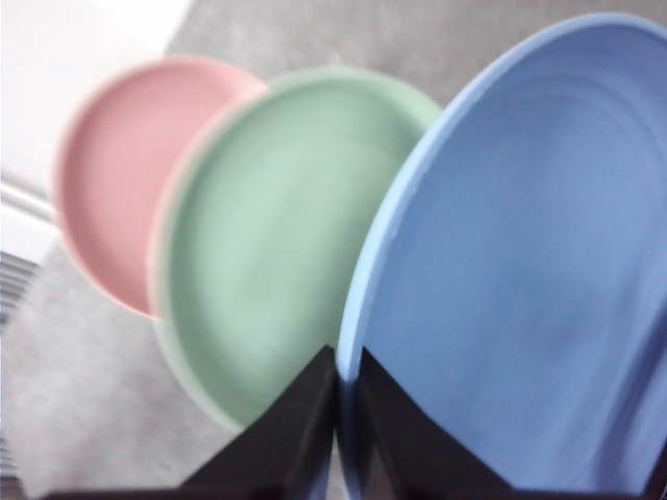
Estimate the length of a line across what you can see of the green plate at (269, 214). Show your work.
True size: about 17.6 cm
Opposite edges: (195, 399), (343, 68)
Apparent size = sqrt((343 - 195)^2 + (399 - 68)^2) = 363 px
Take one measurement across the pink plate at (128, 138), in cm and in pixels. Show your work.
True size: about 17.5 cm
Opposite edges: (83, 270), (193, 57)
Apparent size = sqrt((193 - 83)^2 + (270 - 57)^2) = 240 px
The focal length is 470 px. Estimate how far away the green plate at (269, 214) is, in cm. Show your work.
Distance from the camera = focal length * true size / apparent size = 470 * 17.6 / 363 = 22.8 cm
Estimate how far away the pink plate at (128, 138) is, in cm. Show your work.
Distance from the camera = focal length * true size / apparent size = 470 * 17.5 / 240 = 34.3 cm
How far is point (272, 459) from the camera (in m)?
0.073
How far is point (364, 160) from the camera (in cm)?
25.9
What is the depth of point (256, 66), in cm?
62.1
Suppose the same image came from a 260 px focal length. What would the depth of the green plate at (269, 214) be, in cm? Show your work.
Distance from the camera = focal length * true size / apparent size = 260 * 17.6 / 363 = 12.6 cm
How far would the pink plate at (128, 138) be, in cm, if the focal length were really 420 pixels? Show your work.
Distance from the camera = focal length * true size / apparent size = 420 * 17.5 / 240 = 30.6 cm
